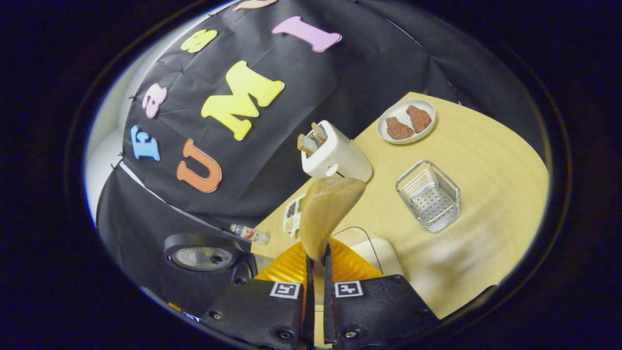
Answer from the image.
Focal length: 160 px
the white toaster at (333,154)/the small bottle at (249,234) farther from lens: The small bottle.
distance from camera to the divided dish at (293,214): 62 cm.
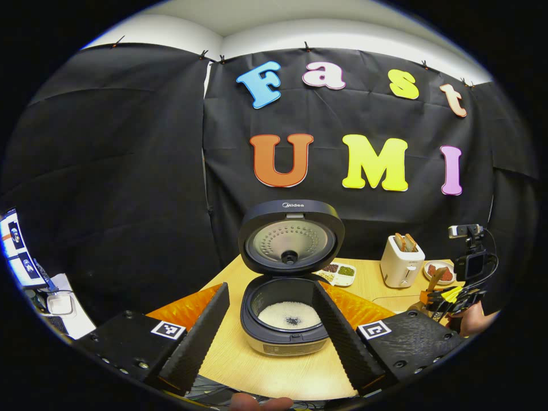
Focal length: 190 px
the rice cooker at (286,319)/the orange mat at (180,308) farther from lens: The rice cooker.
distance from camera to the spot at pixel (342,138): 78 cm.
